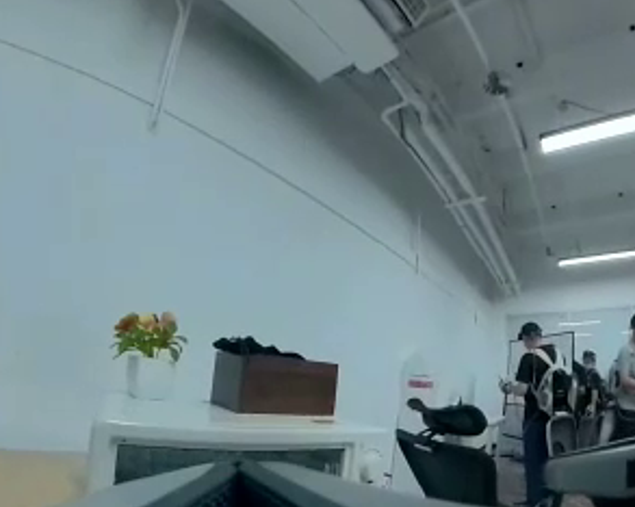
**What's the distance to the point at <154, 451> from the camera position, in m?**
about 0.29 m

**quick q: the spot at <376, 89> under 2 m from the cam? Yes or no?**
no

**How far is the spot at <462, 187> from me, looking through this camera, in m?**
about 2.99 m

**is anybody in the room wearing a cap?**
yes, a person on the right has a dark cap on.

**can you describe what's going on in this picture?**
it's an indoor room with pale walls, exposed pipes and long ceiling lights. a plant in a white pot and a dark brown box sit on a white surface to the left. a few people are standing in the background on the right, near a black office-style chair.

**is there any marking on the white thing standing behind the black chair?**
yep, it has a small red marking on it.

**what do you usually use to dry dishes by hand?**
a dish towel

